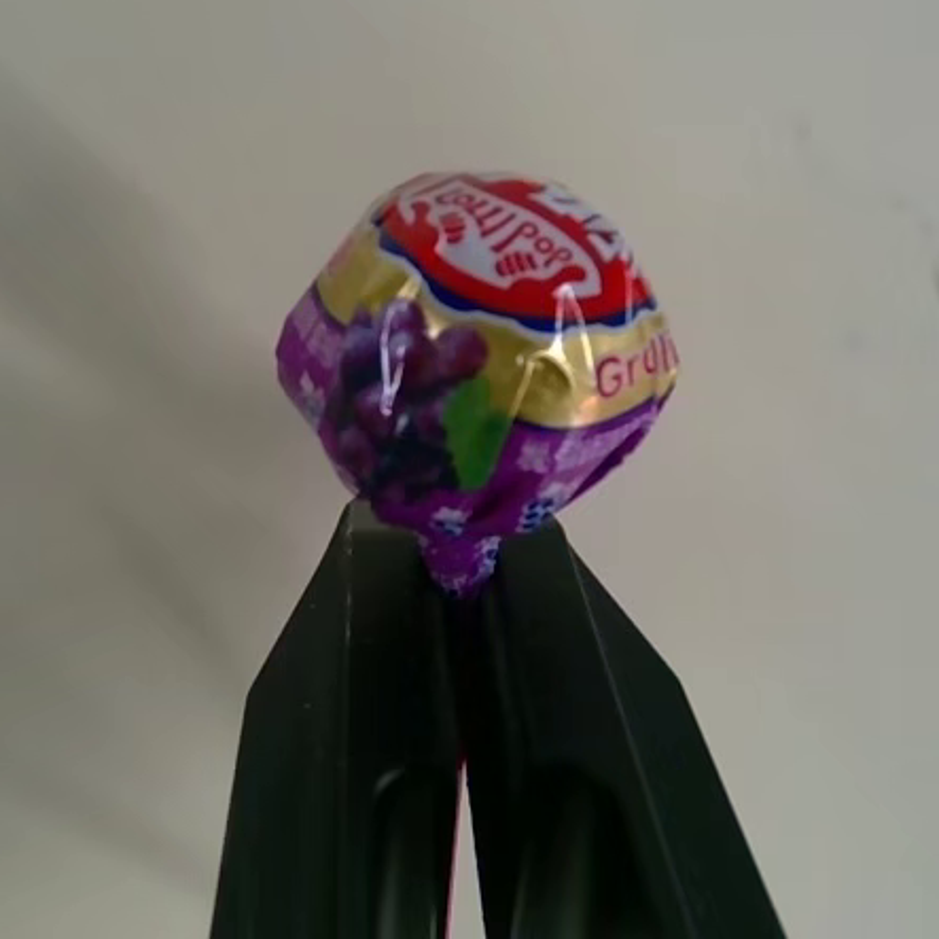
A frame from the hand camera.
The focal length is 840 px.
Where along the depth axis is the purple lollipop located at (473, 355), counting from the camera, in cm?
Looks like 6.2 cm.
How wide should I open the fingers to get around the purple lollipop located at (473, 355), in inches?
I'd estimate 1.2 in.
